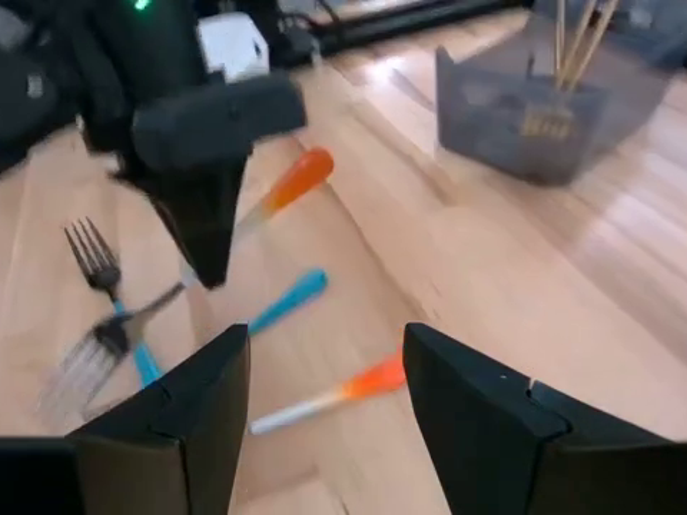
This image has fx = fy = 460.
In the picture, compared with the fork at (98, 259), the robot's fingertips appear lower.
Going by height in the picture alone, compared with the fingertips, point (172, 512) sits lower.
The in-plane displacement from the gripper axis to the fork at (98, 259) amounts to 0.163 m to the left and 0.073 m down.
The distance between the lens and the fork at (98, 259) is 0.366 m.
